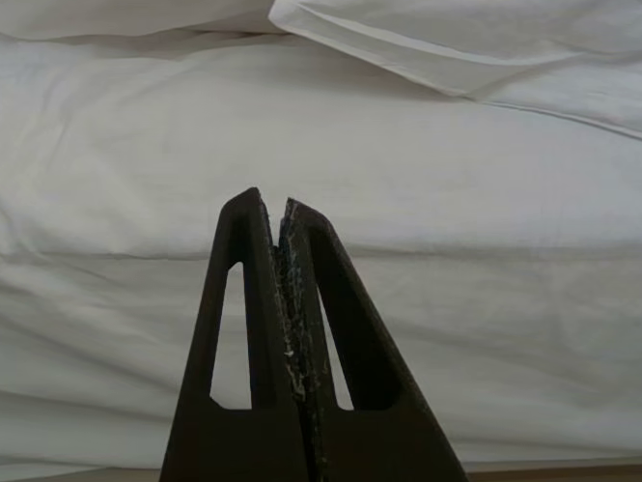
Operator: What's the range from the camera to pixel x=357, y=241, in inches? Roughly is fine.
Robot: Approximately 15 inches.
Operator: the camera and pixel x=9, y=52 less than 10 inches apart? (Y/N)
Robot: N
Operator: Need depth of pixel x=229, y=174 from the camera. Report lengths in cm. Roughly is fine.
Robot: About 37 centimeters.
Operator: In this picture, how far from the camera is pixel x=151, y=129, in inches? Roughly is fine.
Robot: Estimated at 15 inches.
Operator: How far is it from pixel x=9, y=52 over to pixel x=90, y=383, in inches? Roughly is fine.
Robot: Somewhere around 10 inches.
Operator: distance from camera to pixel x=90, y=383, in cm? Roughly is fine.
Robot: Roughly 41 centimeters.
